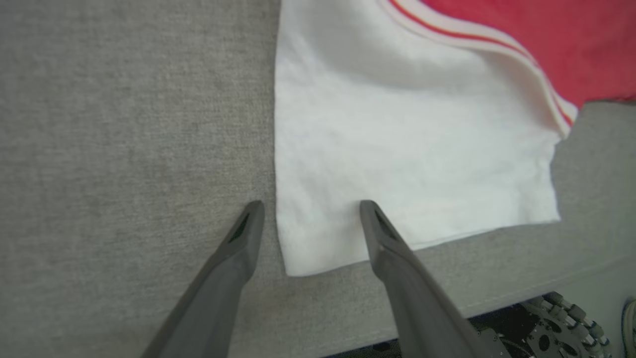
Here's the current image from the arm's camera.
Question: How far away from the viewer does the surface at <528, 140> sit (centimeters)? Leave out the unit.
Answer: 11.6

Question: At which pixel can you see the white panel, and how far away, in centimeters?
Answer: <397, 148>, 10.8cm

